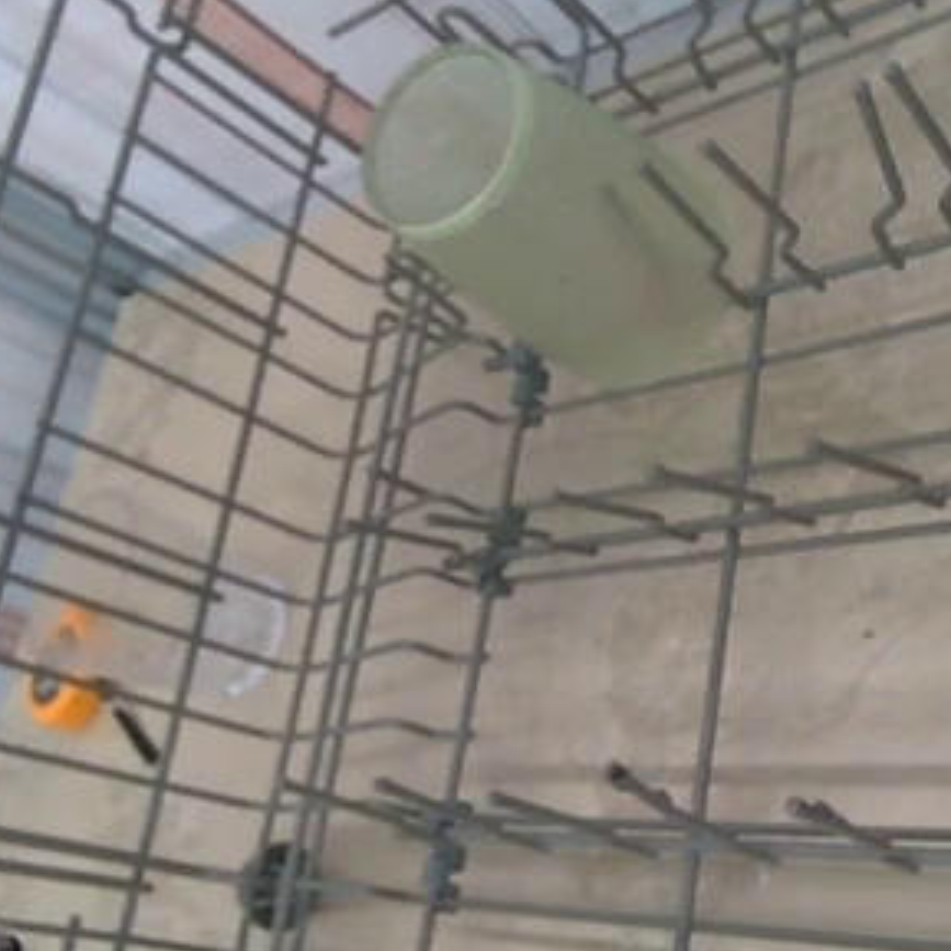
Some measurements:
What's the pale yellow-green plastic tumbler's width?
A: 0.019 m
B: 0.067 m
C: 0.010 m
D: 0.036 m
B
Report the longest visible dimension of the pale yellow-green plastic tumbler.
A: 0.241 m
B: 0.066 m
C: 0.126 m
D: 0.034 m
C
Which is at less depth: the dish rack or the pale yellow-green plastic tumbler?
A: the dish rack
B: the pale yellow-green plastic tumbler
B
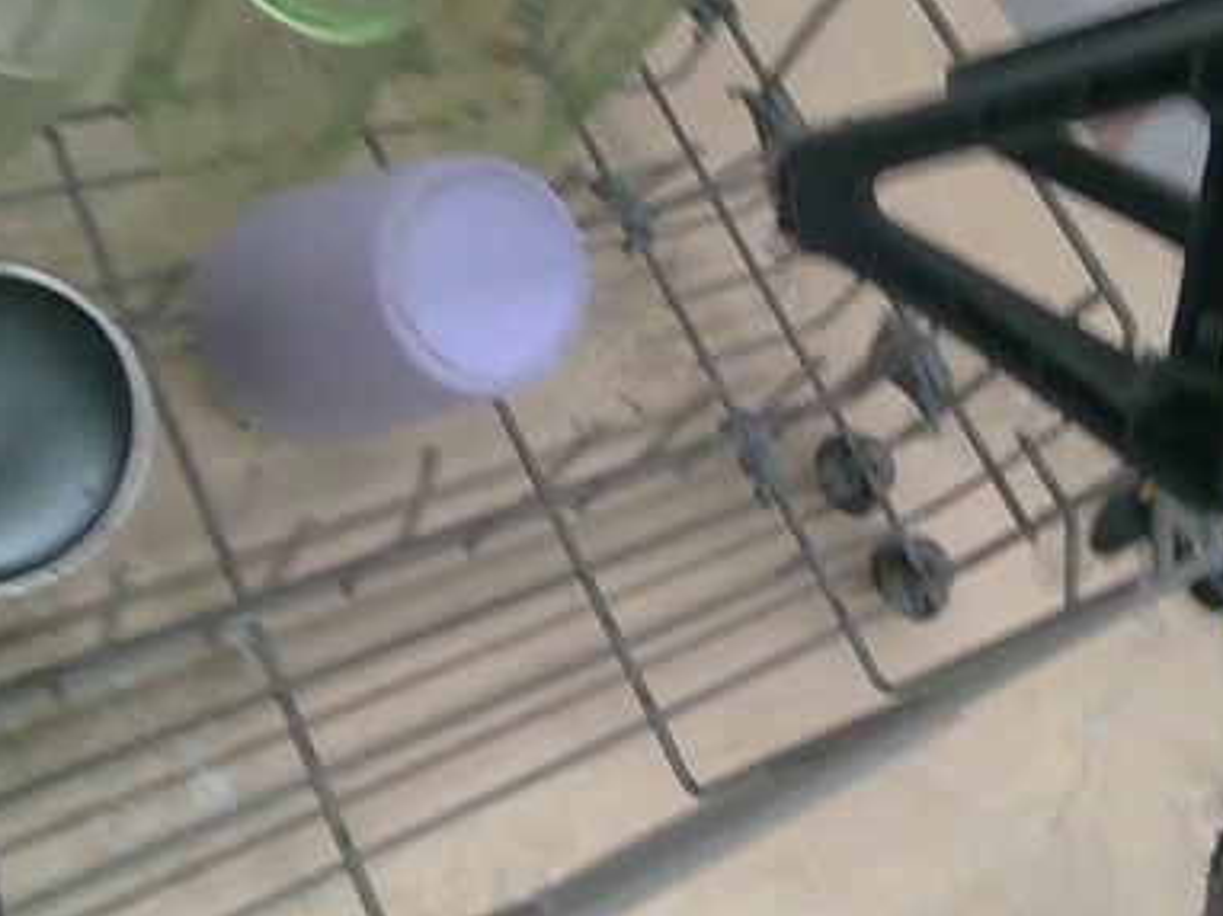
What's the cup seen at x=363, y=305's width?
A: 0.065 m
B: 0.132 m
A
Which is at less depth: the rack or the cup seen at x=363, y=305?
A: the cup
B: the rack
A
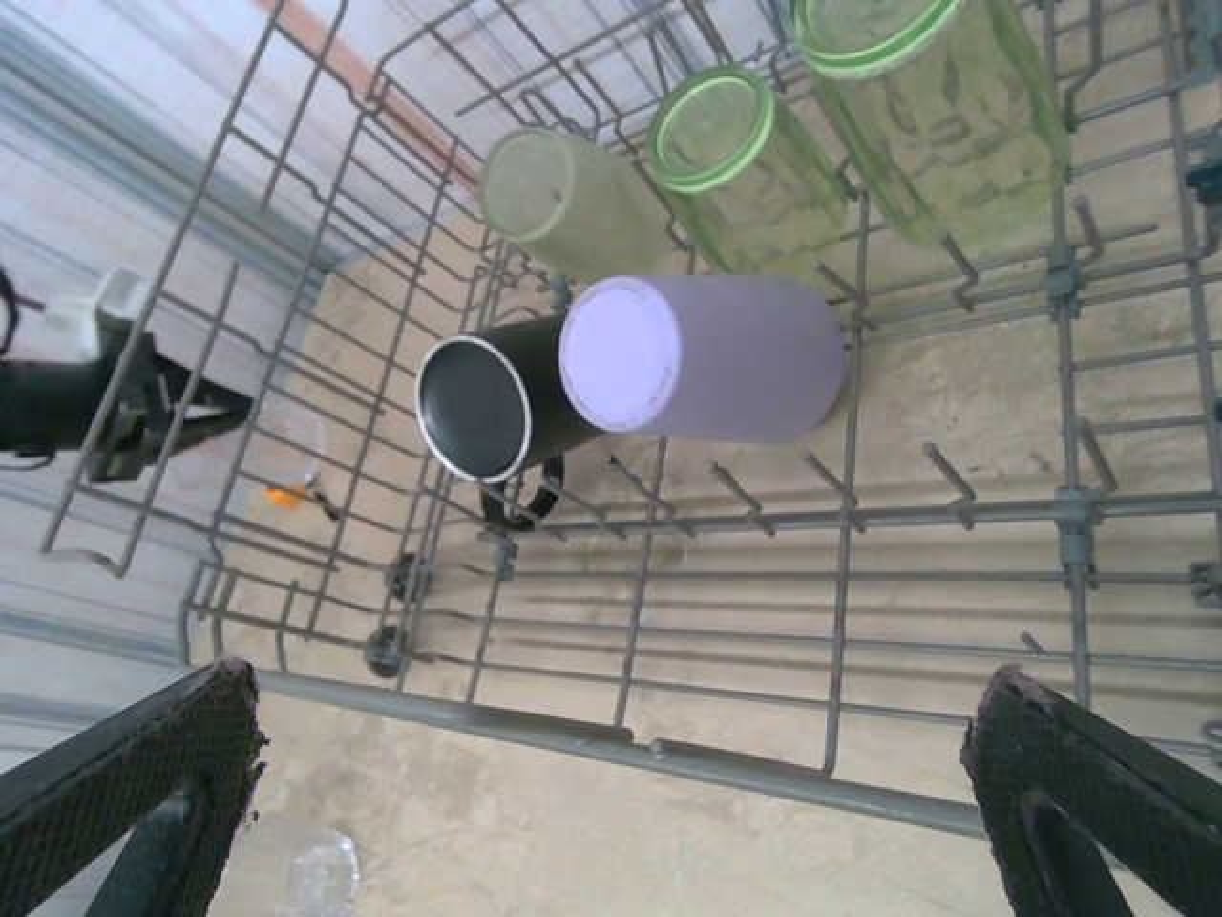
What's the pale lavender cup seen at x=722, y=358's width?
A: 0.067 m
B: 0.145 m
A
Which is at less depth: the pale lavender cup seen at x=722, y=358 or the dish rack?
A: the pale lavender cup
B: the dish rack
A
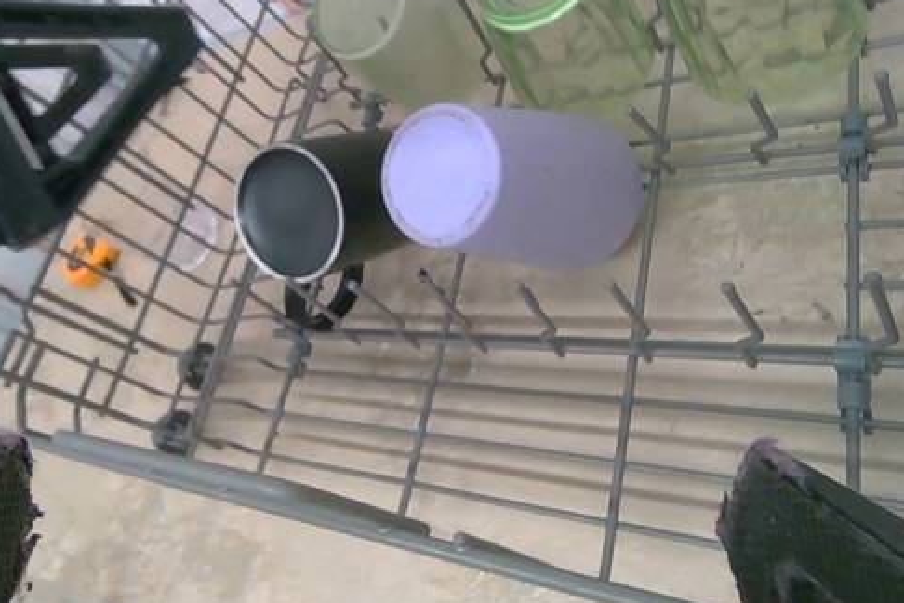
Which is at less depth: the black cup seen at x=311, y=214 or the pale lavender cup seen at x=506, y=183?
A: the pale lavender cup
B: the black cup
A
